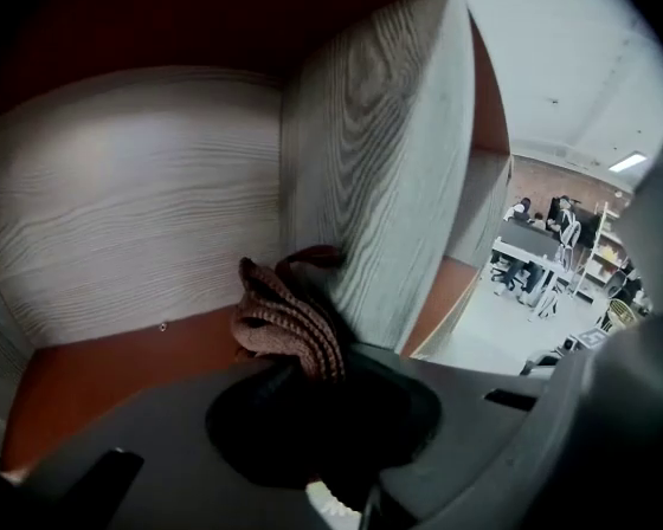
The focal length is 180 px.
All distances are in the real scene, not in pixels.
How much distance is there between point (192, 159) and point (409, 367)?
179 mm

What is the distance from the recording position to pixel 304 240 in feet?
0.422

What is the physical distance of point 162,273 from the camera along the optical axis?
0.367 ft

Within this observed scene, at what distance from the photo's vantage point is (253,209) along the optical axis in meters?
0.142

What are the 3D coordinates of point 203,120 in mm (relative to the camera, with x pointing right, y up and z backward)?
(-91, 103, -86)

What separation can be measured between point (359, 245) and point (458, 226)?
31.2 cm

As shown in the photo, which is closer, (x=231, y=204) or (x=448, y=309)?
(x=231, y=204)

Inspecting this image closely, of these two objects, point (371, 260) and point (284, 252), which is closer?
point (371, 260)

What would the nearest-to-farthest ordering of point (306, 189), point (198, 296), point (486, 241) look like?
point (306, 189) → point (198, 296) → point (486, 241)

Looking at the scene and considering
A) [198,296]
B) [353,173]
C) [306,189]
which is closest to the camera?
[353,173]

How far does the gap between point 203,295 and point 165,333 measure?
51 millimetres

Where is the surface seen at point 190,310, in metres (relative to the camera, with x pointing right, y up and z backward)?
(-0.131, -0.044, -0.138)

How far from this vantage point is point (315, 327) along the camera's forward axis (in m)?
0.089

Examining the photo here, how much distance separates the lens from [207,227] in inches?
4.85

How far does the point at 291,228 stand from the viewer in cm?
14.3

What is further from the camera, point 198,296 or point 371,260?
point 198,296

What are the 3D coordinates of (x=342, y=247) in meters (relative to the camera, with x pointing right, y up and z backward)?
(0.007, 0.011, -0.109)

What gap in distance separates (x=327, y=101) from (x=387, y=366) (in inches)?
5.24

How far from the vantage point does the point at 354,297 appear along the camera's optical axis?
0.090m

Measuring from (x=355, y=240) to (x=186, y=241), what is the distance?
13.0cm

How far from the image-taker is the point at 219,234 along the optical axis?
0.432 feet

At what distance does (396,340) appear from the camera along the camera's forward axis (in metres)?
0.083

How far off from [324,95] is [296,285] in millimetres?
111
